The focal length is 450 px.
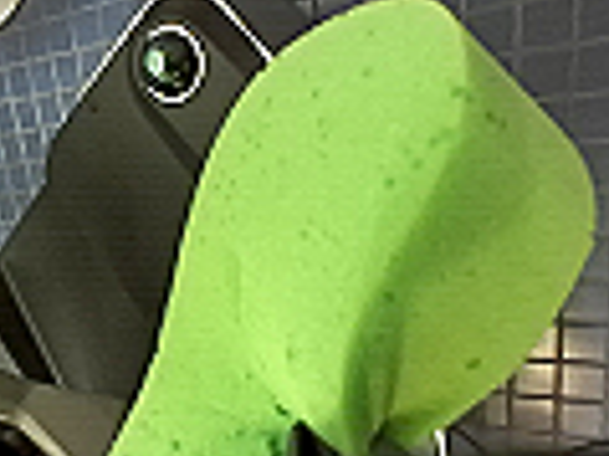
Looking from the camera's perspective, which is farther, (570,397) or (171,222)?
(570,397)

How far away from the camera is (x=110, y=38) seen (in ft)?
2.02

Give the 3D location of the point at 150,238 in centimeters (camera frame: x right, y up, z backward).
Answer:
(-13.2, -0.9, -37.3)

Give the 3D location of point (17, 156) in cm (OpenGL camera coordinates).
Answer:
(-48.9, 12.3, -71.2)

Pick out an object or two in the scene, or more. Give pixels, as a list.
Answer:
- bright green sponge [381, 248]

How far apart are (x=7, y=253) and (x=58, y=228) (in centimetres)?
11.2

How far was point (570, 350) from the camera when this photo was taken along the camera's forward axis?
57.2 centimetres

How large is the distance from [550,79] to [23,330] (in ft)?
2.09

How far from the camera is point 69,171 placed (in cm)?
39.8

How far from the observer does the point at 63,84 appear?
0.65m

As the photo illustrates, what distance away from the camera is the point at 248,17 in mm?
337

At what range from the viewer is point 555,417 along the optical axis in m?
0.59

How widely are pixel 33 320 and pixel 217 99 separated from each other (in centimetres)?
33.6

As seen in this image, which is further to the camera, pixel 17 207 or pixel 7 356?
pixel 17 207

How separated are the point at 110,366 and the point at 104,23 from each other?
0.48 metres

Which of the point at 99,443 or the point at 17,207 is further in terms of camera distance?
the point at 17,207

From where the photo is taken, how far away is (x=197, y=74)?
347mm

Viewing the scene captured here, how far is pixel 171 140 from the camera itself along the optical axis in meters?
0.36
